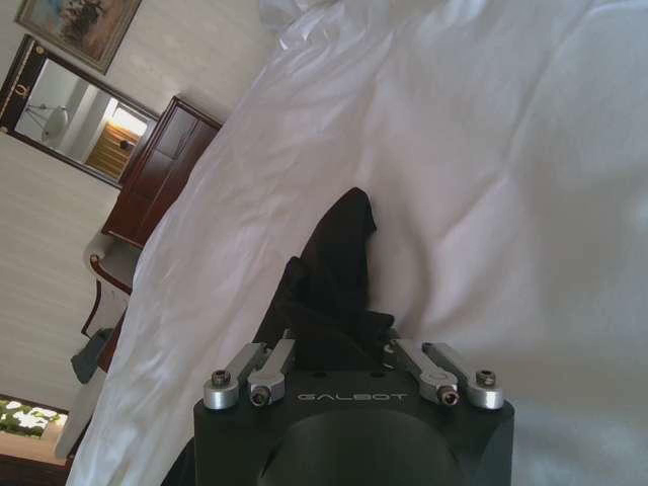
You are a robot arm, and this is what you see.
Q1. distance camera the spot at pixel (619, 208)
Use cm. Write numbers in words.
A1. Fourteen centimetres.

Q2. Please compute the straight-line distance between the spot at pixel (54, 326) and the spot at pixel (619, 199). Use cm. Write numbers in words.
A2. Four hundred thirty-five centimetres.

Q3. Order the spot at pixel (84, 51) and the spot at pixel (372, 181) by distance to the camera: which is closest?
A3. The spot at pixel (372, 181).

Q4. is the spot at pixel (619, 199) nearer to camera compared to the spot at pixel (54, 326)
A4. Yep.

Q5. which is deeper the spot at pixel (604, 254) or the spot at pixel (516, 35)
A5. The spot at pixel (516, 35).

